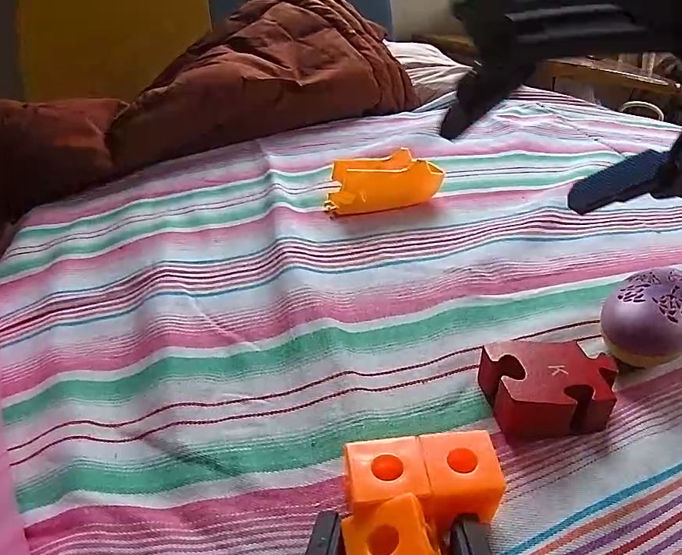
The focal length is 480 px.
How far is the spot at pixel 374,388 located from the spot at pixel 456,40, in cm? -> Just about 112.8 centimetres.
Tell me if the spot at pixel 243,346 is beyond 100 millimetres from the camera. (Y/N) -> Y.
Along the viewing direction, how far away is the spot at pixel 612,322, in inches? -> It's roughly 6.3 inches from the lens.
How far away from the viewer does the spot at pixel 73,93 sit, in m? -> Looks like 0.766 metres.
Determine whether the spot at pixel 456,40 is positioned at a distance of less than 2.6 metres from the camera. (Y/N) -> Y.
